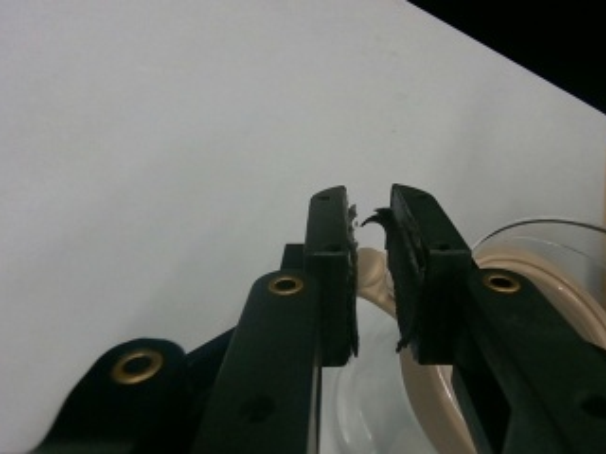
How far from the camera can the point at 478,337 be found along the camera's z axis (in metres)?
0.067

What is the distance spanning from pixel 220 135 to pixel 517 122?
270 millimetres

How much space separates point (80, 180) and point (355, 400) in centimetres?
17.7

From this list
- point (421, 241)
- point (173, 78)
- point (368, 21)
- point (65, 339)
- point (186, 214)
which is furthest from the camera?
point (368, 21)

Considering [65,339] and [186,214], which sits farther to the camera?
[186,214]

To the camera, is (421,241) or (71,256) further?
(71,256)

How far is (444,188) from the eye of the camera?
29.0 cm

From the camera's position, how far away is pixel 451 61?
0.388 metres

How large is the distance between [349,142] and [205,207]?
0.376 ft

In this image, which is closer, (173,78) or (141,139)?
(141,139)

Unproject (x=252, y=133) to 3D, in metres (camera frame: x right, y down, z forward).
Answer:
(-0.032, -0.061, 0.271)

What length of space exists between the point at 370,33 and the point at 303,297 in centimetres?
36.7

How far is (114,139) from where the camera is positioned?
240 millimetres

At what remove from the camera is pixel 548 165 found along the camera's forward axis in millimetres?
338

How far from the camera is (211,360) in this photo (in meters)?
0.069

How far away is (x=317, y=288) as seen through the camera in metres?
0.075

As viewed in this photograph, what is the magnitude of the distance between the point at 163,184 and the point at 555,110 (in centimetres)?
37.4

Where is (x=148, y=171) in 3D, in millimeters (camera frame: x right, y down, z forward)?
(-85, -31, 235)

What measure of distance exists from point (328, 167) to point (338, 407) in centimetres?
14.8

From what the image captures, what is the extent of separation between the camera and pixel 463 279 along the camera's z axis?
3.01 inches

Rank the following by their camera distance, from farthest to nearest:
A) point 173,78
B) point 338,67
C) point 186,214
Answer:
point 338,67, point 173,78, point 186,214

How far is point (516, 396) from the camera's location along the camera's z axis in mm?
54

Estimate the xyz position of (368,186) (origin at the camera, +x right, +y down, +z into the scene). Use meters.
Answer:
(0.044, -0.027, 0.272)
